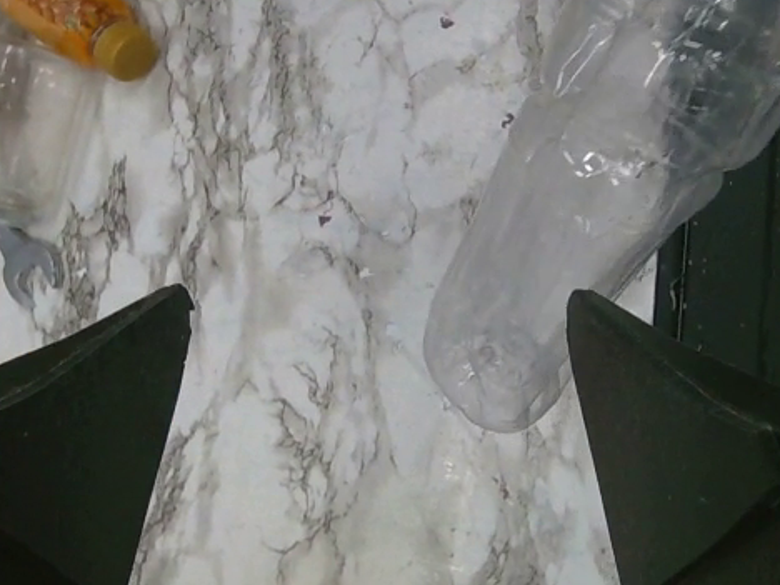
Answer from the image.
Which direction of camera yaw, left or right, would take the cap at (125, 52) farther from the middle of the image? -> right
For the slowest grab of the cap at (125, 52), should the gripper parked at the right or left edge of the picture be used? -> right
